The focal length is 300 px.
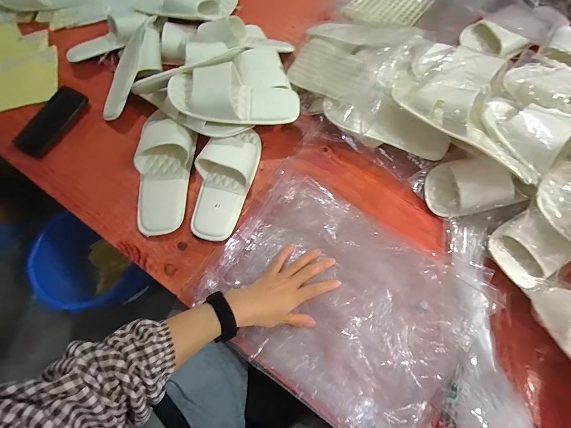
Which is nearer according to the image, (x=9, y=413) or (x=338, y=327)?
(x=9, y=413)

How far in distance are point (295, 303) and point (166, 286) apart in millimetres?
223

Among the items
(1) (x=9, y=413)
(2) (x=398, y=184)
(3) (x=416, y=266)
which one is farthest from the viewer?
(2) (x=398, y=184)

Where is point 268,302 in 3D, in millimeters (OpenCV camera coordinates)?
(-25, 129, 434)

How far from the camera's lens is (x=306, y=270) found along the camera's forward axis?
487 mm

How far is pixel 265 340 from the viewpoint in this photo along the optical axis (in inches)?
18.19

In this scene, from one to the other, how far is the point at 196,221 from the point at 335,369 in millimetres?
331

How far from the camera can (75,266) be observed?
34.23 inches

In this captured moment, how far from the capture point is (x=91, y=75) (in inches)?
27.10

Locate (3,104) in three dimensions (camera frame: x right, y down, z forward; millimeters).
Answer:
(-650, -253, 684)

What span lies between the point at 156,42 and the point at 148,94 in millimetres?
113

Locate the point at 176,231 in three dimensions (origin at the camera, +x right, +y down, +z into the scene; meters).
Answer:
(-0.195, 0.031, 0.529)

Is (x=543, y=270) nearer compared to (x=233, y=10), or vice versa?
(x=543, y=270)

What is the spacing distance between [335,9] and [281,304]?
2.204 ft

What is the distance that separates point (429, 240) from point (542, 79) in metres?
0.335

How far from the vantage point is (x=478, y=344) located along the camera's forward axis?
436mm

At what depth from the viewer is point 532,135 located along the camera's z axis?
42.0cm

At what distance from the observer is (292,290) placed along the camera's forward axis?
0.467 metres

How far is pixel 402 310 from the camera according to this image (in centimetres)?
47.5

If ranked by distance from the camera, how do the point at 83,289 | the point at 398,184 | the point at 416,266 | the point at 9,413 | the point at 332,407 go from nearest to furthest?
the point at 9,413 < the point at 332,407 < the point at 416,266 < the point at 398,184 < the point at 83,289

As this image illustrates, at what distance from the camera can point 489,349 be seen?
1.412 feet

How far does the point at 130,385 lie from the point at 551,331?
0.530m

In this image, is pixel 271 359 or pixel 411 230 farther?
pixel 411 230
